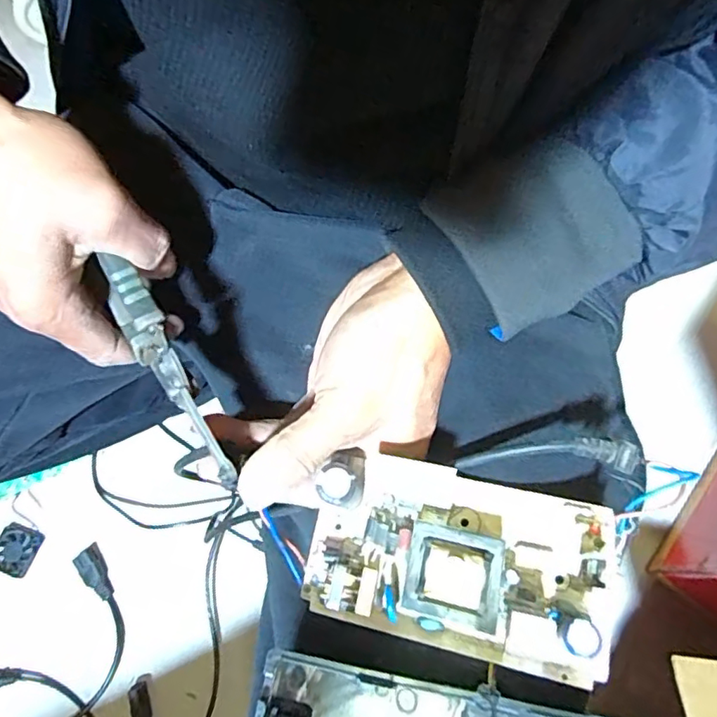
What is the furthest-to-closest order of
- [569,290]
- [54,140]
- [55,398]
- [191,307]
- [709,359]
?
1. [709,359]
2. [55,398]
3. [191,307]
4. [569,290]
5. [54,140]

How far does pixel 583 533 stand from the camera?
25.0 centimetres

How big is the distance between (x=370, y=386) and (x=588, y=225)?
119 millimetres

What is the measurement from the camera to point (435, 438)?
281 mm

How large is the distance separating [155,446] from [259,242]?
47.5 centimetres

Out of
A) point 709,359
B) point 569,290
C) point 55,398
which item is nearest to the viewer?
point 569,290

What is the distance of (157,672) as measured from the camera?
638 millimetres

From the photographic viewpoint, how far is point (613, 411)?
326 mm

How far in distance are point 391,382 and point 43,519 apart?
62.1 cm

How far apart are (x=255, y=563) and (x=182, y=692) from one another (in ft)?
0.503

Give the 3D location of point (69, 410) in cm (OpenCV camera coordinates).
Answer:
(-21.7, 3.9, 40.9)

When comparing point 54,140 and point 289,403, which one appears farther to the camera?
point 289,403

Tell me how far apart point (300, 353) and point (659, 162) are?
0.669ft

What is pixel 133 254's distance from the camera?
0.253 meters

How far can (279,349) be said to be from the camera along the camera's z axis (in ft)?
1.119

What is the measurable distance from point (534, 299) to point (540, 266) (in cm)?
1.7

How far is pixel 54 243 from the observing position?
0.231m

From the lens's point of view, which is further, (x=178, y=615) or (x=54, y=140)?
(x=178, y=615)

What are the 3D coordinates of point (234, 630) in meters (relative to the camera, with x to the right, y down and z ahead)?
(-0.146, 0.316, 0.663)

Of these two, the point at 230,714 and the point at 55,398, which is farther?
the point at 230,714

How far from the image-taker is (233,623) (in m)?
0.666

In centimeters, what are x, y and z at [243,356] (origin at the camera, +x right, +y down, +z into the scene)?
(-7.2, -0.2, 34.7)

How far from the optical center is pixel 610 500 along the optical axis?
0.962 ft
